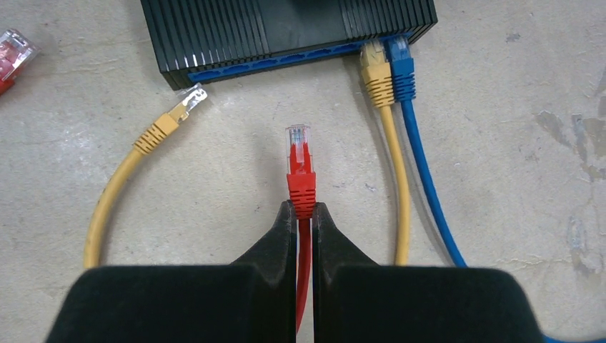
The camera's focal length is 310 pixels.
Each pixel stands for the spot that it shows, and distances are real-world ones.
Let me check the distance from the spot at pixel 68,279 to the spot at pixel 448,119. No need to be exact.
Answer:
23 centimetres
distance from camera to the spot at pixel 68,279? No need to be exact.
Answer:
15 centimetres
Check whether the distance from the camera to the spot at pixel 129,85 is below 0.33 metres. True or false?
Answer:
true
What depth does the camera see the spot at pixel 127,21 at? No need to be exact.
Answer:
16 centimetres
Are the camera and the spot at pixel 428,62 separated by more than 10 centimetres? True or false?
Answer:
true
